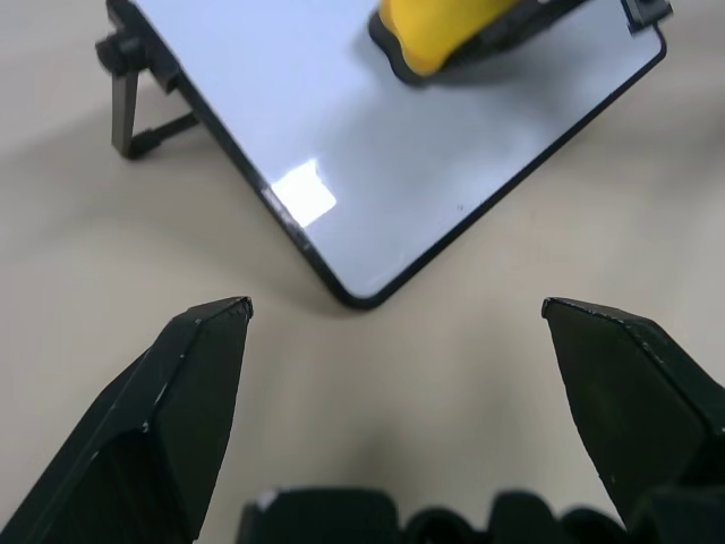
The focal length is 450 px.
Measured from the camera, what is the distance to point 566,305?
96 millimetres

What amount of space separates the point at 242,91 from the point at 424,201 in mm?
79

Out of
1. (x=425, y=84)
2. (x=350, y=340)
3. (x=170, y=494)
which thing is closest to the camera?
(x=170, y=494)

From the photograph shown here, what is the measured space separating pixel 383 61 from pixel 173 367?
16.2 centimetres

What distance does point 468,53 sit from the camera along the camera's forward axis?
182 mm

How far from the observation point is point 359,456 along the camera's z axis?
0.128 meters

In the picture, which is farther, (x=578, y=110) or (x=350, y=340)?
(x=578, y=110)

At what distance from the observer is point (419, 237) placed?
0.173 metres

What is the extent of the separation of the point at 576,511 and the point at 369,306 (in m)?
0.108

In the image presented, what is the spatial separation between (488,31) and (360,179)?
0.079 metres

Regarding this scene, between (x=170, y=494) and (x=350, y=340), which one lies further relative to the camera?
(x=350, y=340)

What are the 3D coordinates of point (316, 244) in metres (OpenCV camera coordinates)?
(-0.016, -0.010, 0.158)

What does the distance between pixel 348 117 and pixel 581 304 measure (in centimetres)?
11.6

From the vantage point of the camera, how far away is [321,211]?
16.1 centimetres

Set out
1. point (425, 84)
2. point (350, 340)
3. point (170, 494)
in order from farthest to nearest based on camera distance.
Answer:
point (425, 84) > point (350, 340) > point (170, 494)

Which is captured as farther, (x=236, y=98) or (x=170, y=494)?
(x=236, y=98)

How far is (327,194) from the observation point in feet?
0.536

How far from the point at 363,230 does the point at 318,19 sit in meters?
0.089

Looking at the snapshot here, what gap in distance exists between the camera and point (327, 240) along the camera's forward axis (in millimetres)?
159

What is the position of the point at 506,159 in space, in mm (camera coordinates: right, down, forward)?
(64, -51, 199)

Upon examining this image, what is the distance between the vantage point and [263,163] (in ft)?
0.516

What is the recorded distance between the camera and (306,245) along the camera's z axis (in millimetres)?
157

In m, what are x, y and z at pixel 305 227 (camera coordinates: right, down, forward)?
(-0.020, -0.016, 0.158)
